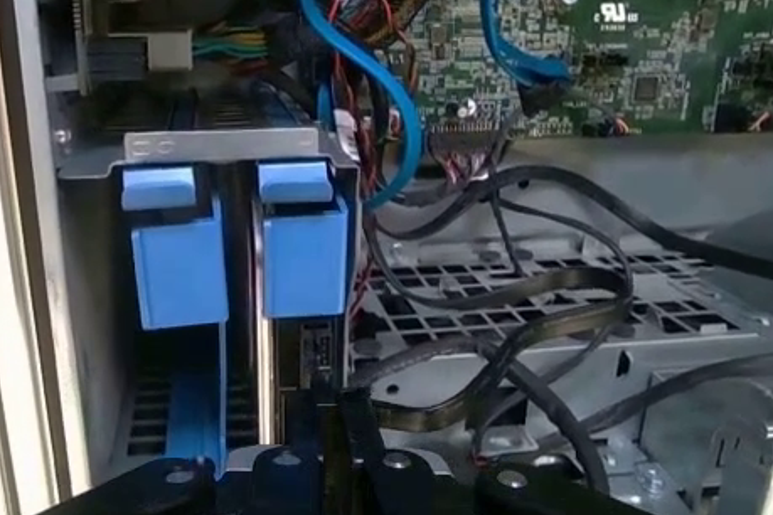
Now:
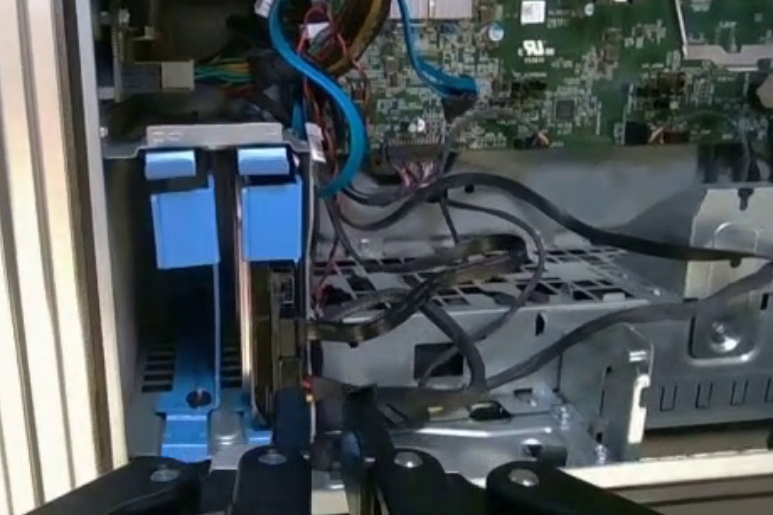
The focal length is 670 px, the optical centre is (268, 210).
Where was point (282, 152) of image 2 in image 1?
[321, 169]
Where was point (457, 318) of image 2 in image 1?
[525, 360]
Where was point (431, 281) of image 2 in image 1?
[516, 340]
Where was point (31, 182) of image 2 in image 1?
out of view
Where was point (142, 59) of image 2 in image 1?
[119, 30]
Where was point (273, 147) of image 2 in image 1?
[308, 162]
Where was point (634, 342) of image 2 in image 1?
[770, 411]
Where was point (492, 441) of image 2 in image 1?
hidden
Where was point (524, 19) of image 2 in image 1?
out of view
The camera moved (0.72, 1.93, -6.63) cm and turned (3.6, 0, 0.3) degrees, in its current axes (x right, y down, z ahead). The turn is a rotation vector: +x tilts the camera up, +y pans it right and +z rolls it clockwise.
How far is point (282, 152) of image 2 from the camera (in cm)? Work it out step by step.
Match in image 1: (321, 169)
Lens distortion: small
Without the rotation = (321, 169) rotated by (-3.6, 0, -0.3) degrees = (321, 211)
Disparity in y = 211 - 152 = 59 px
Pixels from centre = 211 - 210 = 1 px
Depth = (focal length * move down - pixels from centre * move ahead) / disparity = (670 * 1.93 - 1 * (-6.63)) / 59 = (1293.1 - (-6.63)) / 59 = 1299.73 / 59 = 22.0 cm
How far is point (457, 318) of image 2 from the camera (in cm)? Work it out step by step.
Match in image 1: (525, 360)
Lens distortion: small
Without the rotation = (525, 360) rotated by (-3.6, 0, -0.3) degrees = (530, 404)
Disparity in y = 404 - 318 = 86 px
Pixels from centre = 404 - 210 = 194 px
Depth = (focal length * move down - pixels from centre * move ahead) / disparity = (670 * 1.93 - 194 * (-6.63)) / 86 = (1293.1 - (-1286.22)) / 86 = 2579.32 / 86 = 30.0 cm
